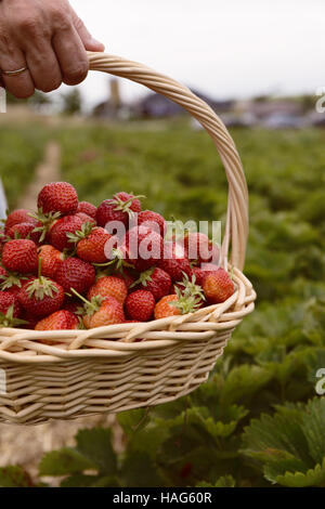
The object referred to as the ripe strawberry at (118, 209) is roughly 0.038 meters long.
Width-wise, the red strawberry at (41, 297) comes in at 0.032 meters.
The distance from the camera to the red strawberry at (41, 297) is 0.558 meters.
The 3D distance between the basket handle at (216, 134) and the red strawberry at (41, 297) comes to 0.199 meters.
